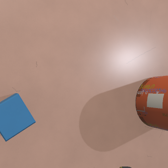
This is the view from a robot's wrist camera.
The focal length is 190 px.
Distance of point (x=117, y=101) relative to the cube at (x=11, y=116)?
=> roughly 0.145 meters
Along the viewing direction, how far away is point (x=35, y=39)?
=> About 0.225 meters.
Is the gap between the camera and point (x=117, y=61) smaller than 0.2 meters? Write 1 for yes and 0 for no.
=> 0
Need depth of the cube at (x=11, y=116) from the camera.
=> 0.179 meters, roughly.
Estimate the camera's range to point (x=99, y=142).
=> Somewhere near 0.255 meters.
